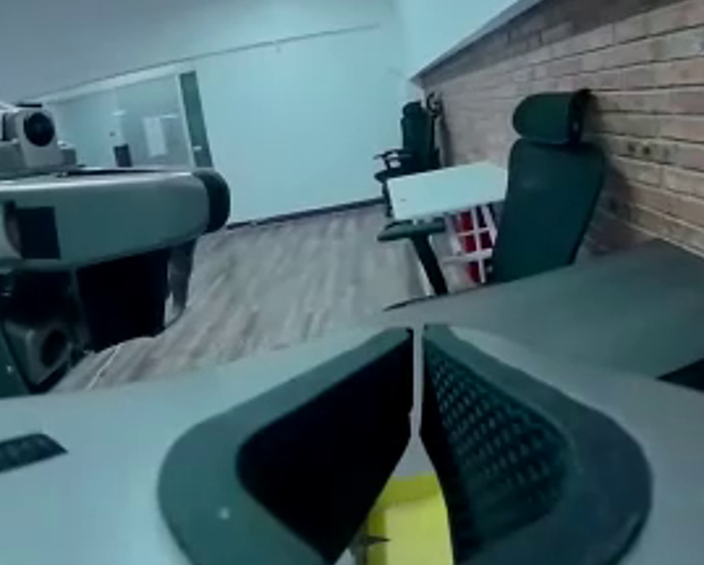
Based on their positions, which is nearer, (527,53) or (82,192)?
(82,192)

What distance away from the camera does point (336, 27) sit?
357.2cm

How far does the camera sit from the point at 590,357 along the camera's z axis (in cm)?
54.1

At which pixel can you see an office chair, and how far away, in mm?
(548, 179), 1004 mm

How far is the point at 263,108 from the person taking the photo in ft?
13.165

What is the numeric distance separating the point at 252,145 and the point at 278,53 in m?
1.060

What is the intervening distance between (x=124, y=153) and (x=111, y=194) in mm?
5198

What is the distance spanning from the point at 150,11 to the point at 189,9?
0.498m

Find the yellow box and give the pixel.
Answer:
[401,558]

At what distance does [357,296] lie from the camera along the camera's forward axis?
2539 mm

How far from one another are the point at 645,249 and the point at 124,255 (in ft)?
3.048

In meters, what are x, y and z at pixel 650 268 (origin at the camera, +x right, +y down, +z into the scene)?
(0.579, 0.012, 0.668)

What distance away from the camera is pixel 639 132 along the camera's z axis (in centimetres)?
70.4

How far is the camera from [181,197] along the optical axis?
0.133 m

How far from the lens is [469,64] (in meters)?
1.882

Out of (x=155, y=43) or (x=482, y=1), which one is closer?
(x=482, y=1)

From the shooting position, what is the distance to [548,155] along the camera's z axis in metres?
1.003

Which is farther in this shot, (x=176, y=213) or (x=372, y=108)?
(x=372, y=108)

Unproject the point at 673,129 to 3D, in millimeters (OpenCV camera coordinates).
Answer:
(646, -259, 593)
